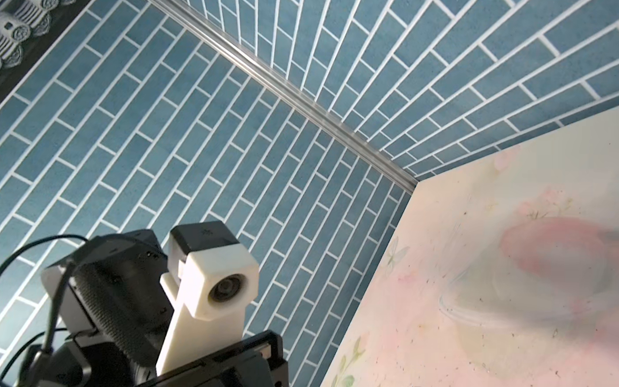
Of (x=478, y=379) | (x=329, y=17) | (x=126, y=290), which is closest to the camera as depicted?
(x=126, y=290)

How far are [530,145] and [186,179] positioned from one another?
2.299ft

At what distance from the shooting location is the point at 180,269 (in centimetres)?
15.9

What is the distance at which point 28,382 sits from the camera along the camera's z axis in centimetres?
21.6

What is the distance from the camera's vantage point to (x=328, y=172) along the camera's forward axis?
813 millimetres

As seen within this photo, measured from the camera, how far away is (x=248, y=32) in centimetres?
72.2

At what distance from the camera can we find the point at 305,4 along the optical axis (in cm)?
55.1

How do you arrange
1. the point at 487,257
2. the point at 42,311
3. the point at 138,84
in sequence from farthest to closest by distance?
the point at 138,84 > the point at 42,311 > the point at 487,257

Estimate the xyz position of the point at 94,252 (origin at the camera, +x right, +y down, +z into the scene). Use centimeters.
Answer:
(-13.2, 3.6, 21.0)

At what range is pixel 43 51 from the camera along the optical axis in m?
0.75

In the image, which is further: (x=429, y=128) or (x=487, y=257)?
(x=429, y=128)

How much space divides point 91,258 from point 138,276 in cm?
2.6

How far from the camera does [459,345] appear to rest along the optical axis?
1.149ft

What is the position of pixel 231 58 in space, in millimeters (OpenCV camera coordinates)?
(-175, -293, 802)

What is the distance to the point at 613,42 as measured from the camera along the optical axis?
29.8 cm

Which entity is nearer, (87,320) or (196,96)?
(87,320)

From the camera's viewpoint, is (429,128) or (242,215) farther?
(242,215)

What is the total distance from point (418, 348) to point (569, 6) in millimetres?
444

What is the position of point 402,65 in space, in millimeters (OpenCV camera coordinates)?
(163, -202, 519)

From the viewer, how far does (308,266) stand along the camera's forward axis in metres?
0.77

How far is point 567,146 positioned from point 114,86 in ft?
2.84

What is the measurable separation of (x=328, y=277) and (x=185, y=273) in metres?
0.65

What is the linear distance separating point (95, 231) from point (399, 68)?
68.1 centimetres
